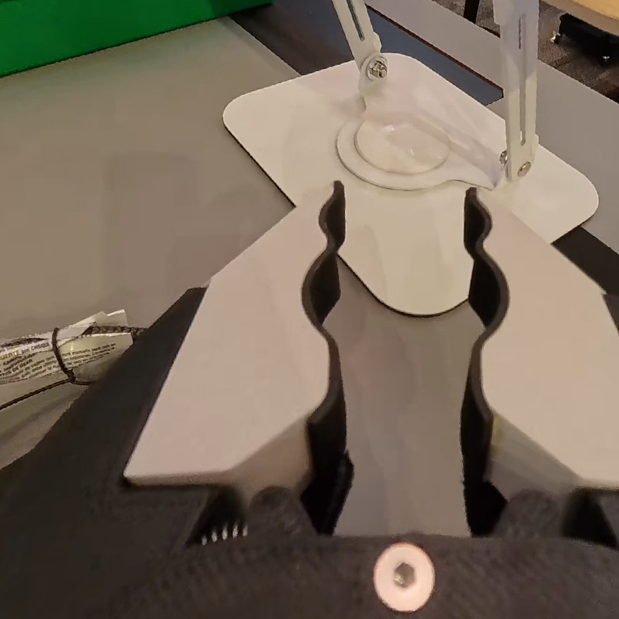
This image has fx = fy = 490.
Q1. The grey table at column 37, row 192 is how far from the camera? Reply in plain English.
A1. The grey table at column 37, row 192 lies at roughly 31.6 centimetres from the camera.

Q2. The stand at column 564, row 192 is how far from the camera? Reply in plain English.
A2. The stand at column 564, row 192 lies at roughly 27.8 centimetres from the camera.

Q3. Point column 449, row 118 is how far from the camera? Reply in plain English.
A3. Point column 449, row 118 lies at roughly 32.6 centimetres from the camera.

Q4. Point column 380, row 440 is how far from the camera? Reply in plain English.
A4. Point column 380, row 440 lies at roughly 21.5 centimetres from the camera.

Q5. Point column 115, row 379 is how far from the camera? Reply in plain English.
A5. Point column 115, row 379 lies at roughly 8.4 centimetres from the camera.

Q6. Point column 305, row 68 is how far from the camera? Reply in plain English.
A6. Point column 305, row 68 lies at roughly 38.0 centimetres from the camera.

